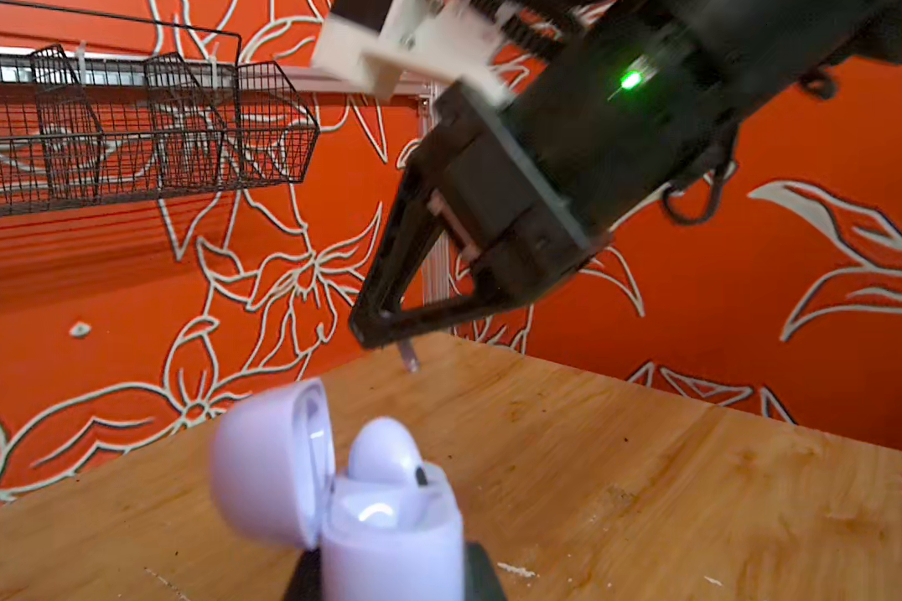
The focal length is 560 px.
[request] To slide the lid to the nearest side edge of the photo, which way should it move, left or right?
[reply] left
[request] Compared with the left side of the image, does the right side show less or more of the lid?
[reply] less
